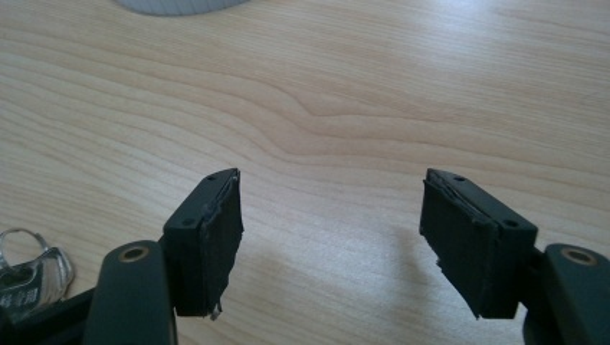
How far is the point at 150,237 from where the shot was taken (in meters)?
0.131

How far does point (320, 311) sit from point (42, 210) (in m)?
0.134

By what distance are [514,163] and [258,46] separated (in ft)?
0.478

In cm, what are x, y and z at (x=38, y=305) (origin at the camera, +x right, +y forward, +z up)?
(-9.6, 11.2, -4.8)

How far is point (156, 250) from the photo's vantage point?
0.066 meters

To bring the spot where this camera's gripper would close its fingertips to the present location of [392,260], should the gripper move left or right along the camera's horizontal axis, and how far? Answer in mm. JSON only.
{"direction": "right", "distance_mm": 24}

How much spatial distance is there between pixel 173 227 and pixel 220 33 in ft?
0.535

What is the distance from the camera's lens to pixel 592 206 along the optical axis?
12.2cm

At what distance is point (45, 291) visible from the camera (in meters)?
0.115

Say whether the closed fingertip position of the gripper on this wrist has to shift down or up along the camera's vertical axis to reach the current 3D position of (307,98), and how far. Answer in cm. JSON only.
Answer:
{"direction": "up", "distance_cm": 4.4}

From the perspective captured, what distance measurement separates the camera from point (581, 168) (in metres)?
0.129

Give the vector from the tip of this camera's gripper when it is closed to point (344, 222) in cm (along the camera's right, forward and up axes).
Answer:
(0.7, 1.5, -1.4)

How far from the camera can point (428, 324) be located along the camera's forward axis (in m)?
0.107

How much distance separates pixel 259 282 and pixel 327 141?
0.226ft

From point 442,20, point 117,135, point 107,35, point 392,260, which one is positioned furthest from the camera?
point 107,35

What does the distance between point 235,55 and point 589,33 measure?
0.632ft

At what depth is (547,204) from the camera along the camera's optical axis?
0.124 metres

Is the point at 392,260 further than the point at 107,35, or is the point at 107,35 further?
the point at 107,35

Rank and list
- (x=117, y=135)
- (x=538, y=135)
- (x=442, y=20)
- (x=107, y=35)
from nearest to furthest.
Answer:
(x=538, y=135)
(x=117, y=135)
(x=442, y=20)
(x=107, y=35)

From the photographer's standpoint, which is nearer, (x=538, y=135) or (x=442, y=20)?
(x=538, y=135)

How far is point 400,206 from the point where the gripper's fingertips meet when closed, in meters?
0.035

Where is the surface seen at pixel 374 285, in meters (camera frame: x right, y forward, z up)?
(0.026, 0.115, -0.042)

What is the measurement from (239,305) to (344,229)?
0.049 m

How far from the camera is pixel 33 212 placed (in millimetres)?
143

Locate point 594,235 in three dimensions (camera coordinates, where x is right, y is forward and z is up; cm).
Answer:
(10.9, 11.7, -2.4)

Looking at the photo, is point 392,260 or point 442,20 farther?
point 442,20

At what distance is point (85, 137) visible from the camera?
0.532 feet
